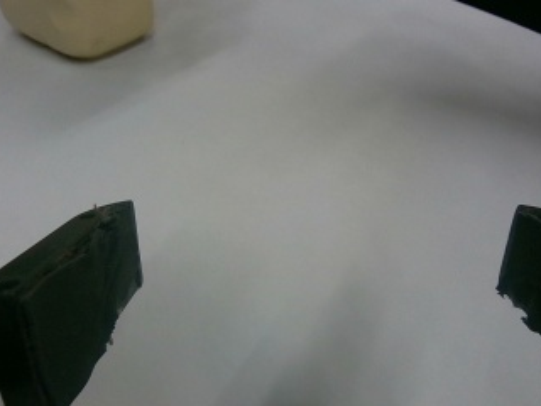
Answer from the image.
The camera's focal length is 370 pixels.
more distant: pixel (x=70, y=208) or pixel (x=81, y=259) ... pixel (x=70, y=208)
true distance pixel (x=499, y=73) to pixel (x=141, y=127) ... 341 mm
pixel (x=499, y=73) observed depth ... 352 mm
